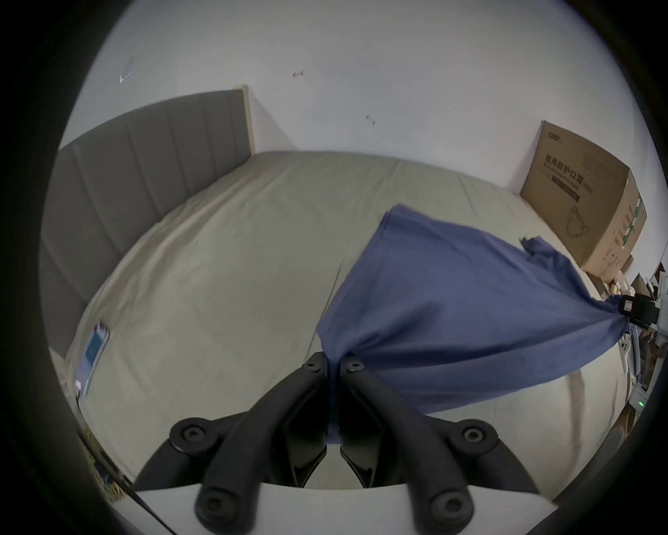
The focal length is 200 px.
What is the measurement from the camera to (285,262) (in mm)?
308

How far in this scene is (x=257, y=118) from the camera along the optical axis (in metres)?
0.753

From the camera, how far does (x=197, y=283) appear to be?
0.272 metres

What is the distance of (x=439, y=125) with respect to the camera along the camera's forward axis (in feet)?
2.179

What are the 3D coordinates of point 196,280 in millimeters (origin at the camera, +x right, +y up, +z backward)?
(-229, -21, -276)

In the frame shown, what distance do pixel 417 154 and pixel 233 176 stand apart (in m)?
0.819

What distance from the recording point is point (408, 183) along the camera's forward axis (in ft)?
1.880

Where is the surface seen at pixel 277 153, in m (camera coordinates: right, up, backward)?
(-0.278, 0.555, -0.826)

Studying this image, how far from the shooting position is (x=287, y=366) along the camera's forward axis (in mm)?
196

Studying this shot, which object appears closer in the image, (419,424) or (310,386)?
(419,424)

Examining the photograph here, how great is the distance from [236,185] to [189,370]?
55.6cm

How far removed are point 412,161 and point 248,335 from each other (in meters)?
0.940

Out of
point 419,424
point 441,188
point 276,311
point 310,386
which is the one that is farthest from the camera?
point 441,188

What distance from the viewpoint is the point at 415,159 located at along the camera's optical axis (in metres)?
0.811

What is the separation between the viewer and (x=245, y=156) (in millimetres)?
793

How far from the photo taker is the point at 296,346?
0.214 m

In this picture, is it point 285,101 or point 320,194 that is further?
point 285,101

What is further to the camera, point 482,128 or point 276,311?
point 482,128

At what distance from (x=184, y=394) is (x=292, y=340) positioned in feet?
0.509

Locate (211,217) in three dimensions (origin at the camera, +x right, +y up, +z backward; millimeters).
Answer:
(-301, 124, -410)

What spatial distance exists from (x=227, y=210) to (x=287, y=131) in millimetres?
649

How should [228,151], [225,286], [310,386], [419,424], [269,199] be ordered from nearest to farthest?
[419,424] → [310,386] → [225,286] → [269,199] → [228,151]

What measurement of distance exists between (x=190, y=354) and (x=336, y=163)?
28.54 inches
